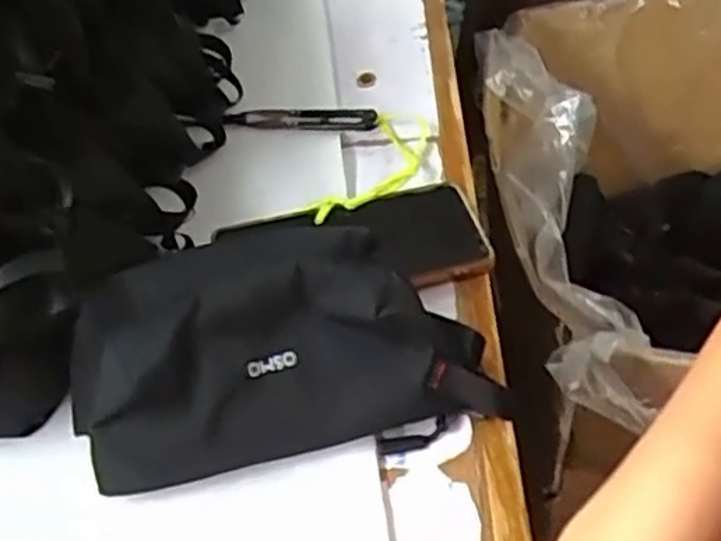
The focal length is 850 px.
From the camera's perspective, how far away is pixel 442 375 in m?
0.435

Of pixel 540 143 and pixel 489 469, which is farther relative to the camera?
pixel 540 143

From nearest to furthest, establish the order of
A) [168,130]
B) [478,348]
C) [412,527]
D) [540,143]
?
[412,527]
[478,348]
[168,130]
[540,143]

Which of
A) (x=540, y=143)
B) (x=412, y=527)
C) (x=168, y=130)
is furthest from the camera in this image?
(x=540, y=143)

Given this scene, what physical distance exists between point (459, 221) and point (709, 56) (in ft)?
2.223

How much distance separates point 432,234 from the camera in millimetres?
574

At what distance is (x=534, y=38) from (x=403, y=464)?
28.35 inches

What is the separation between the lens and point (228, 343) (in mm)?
424

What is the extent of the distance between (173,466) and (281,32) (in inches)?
17.67

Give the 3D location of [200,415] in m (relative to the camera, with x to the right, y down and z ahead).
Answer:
(-0.080, 0.073, 0.430)

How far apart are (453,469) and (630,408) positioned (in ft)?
0.965

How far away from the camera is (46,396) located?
479 mm

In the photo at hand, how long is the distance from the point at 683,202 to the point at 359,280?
93.6 cm

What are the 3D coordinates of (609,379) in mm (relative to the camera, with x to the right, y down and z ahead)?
(195, 85, 669)

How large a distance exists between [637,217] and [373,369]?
913mm

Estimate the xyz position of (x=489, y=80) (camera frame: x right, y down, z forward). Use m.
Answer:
(0.145, -0.213, 0.945)

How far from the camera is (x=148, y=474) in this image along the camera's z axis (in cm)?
43.1

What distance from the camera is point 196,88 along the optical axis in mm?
618

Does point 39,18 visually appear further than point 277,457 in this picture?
Yes

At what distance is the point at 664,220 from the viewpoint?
1248mm

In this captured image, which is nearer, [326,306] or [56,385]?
[326,306]

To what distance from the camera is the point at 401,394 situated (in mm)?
432

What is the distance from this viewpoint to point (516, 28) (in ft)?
3.299
